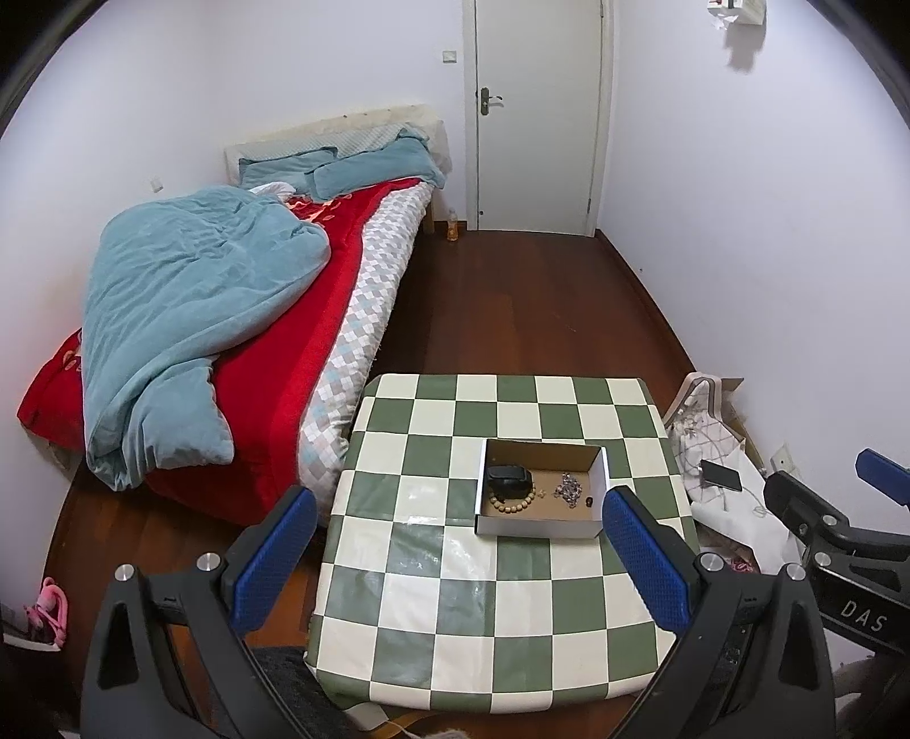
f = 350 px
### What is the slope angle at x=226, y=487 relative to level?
Around 76 degrees

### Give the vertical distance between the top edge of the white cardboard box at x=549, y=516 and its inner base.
Around 6.8 centimeters

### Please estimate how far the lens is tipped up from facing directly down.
Around 47 degrees

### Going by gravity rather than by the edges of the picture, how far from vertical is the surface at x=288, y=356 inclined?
Around 83 degrees

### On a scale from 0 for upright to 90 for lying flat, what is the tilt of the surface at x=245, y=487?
Around 16 degrees

